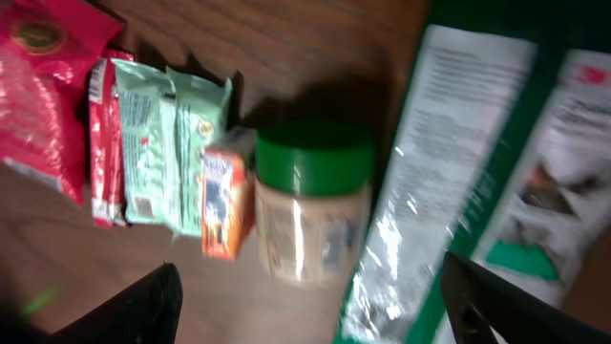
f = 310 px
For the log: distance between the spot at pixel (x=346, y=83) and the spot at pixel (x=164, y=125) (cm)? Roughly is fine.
12 cm

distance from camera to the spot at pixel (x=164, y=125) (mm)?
201 mm

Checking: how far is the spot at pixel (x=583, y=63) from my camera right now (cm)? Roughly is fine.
15 cm

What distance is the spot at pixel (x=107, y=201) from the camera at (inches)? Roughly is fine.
10 in

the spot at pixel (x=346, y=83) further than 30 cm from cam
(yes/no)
No

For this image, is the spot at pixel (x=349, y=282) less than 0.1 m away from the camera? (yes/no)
No

